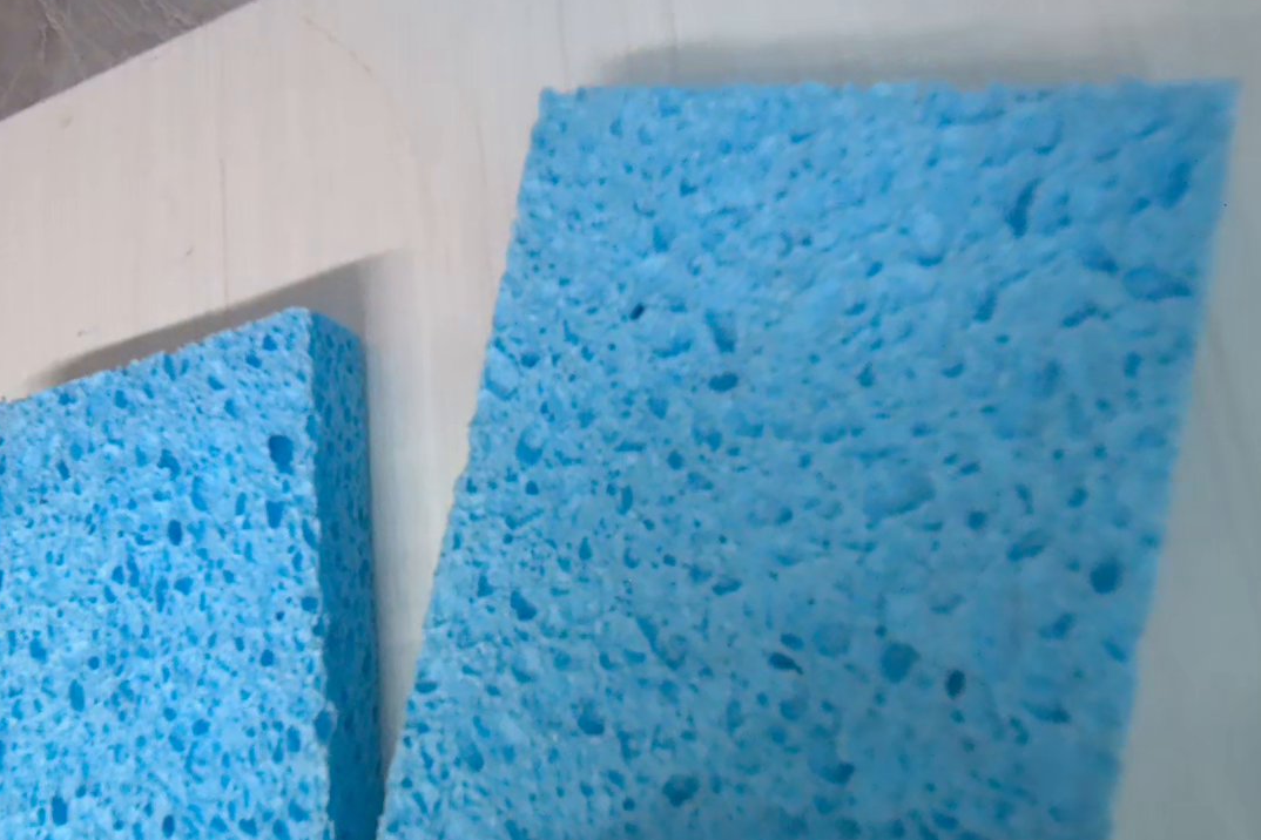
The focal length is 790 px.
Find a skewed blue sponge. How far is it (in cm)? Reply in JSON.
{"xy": [779, 678], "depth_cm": 9.2}
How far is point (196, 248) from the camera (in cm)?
15.0
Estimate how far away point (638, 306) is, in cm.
10.6
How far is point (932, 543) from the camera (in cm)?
8.9
